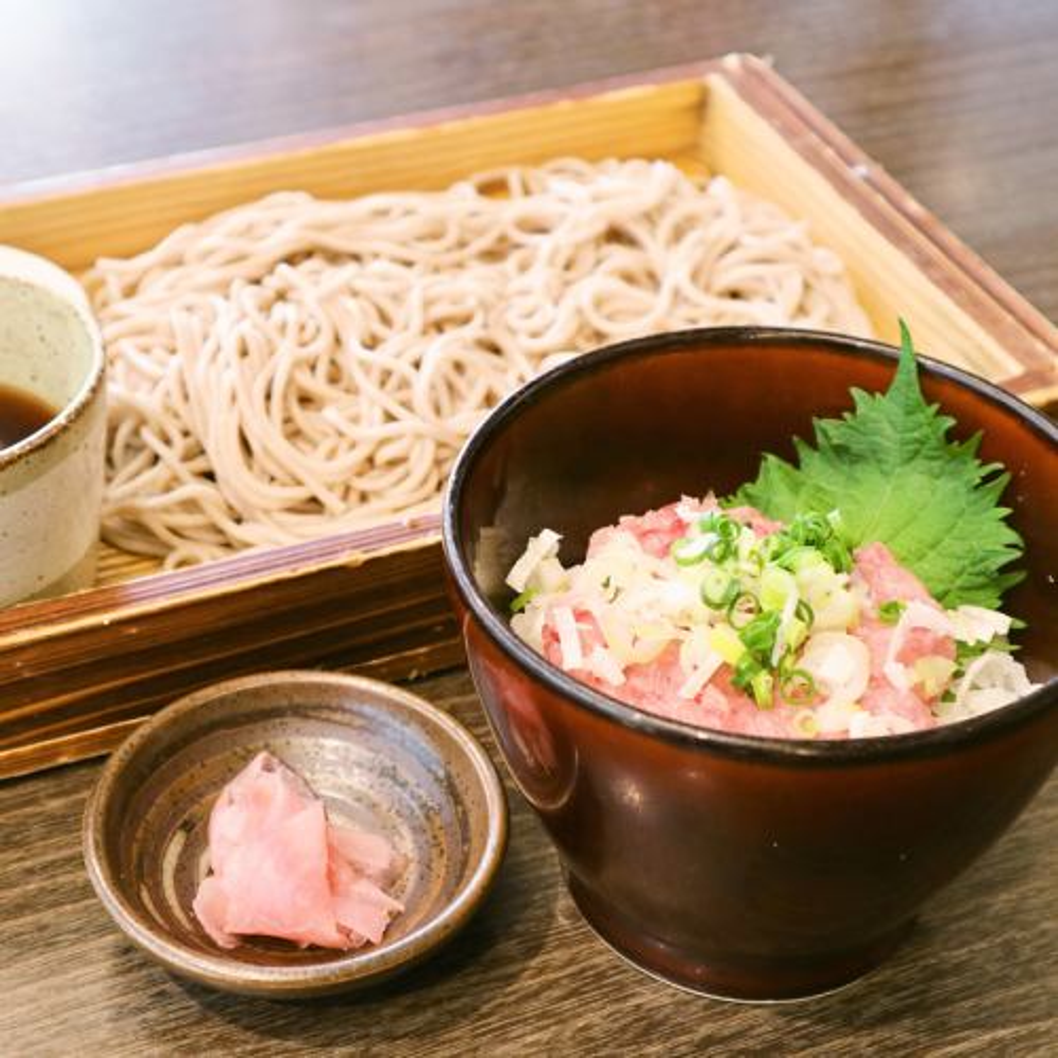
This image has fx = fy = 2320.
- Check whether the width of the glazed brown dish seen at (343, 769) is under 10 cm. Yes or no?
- yes
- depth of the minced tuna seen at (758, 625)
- Maybe 41.7 cm.
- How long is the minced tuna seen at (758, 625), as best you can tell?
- I'd put the minced tuna seen at (758, 625) at 9.6 cm.
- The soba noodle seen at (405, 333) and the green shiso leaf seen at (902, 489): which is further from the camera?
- Probably the soba noodle.
